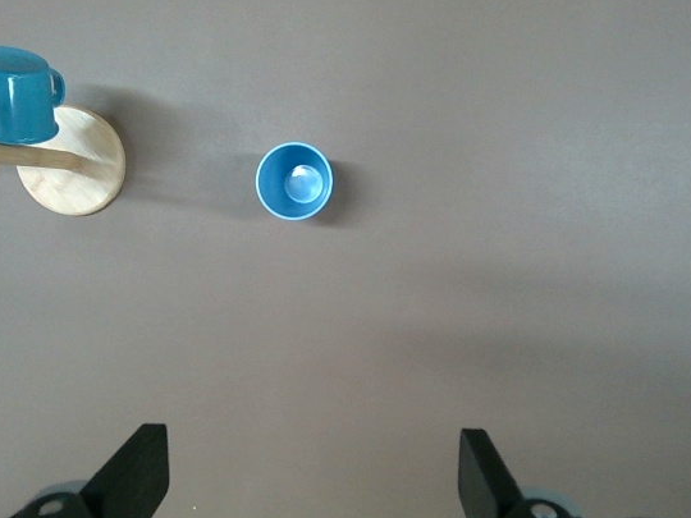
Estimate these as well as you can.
Has the table near (314,440) got more than 10 inches of space between it and the camera? Answer in JSON. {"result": true}
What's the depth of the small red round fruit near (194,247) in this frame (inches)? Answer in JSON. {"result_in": null}
